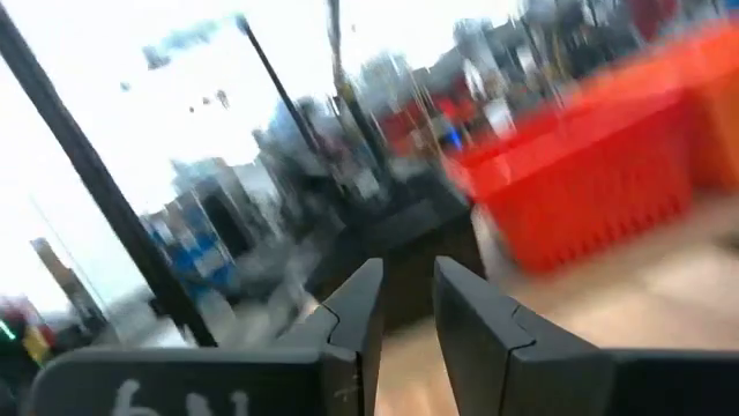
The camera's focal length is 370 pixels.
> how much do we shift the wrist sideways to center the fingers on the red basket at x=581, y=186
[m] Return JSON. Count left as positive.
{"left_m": -0.105}
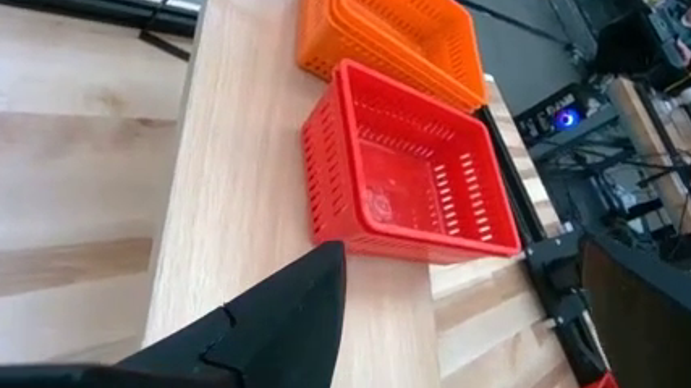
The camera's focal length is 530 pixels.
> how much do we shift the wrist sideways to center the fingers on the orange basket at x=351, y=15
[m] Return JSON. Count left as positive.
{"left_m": 0.054}
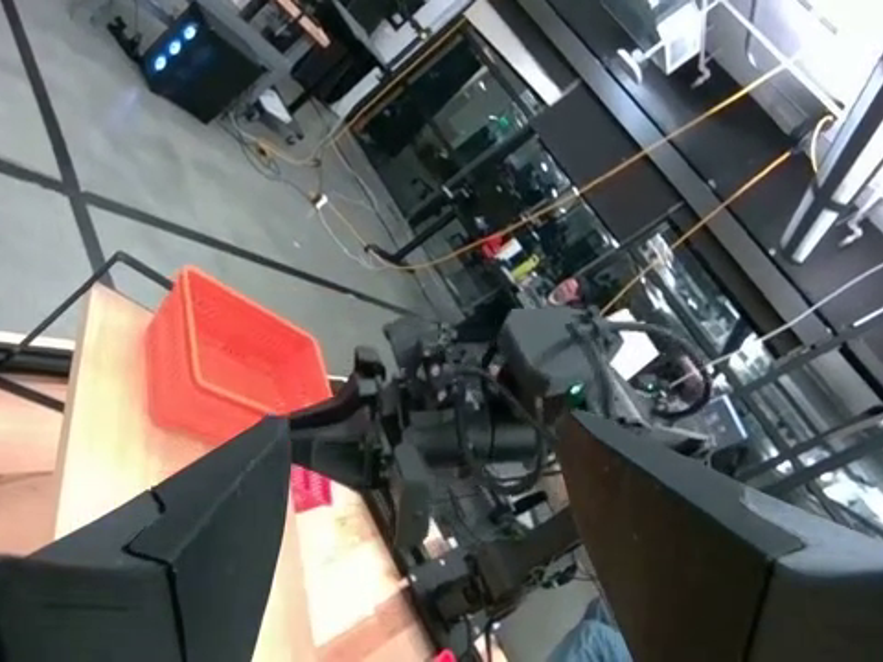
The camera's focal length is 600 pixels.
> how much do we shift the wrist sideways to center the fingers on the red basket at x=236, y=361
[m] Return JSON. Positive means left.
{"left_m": 0.130}
